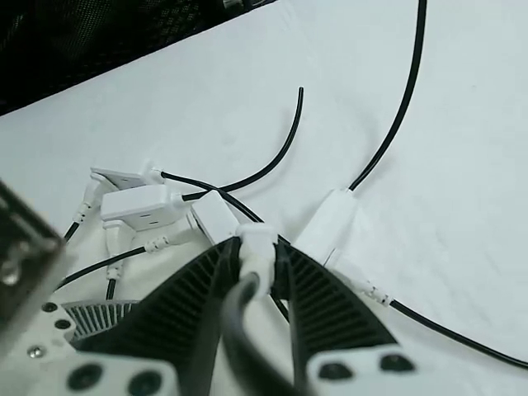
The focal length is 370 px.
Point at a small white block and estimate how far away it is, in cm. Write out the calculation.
Position in the image: (216, 215)
Endpoints: (201, 227), (228, 209)
Size in the image = √((228 - 201)² + (227 - 209)²) = 32 px
True size ≈ 2.0 cm
Depth = focal length · true size / size in the image = 370 · 2.0 / 32 = 23.1 cm
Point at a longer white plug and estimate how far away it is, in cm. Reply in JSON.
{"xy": [329, 223], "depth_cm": 21.6}
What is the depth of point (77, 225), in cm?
28.9
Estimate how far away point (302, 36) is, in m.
0.33
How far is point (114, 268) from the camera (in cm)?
25.6
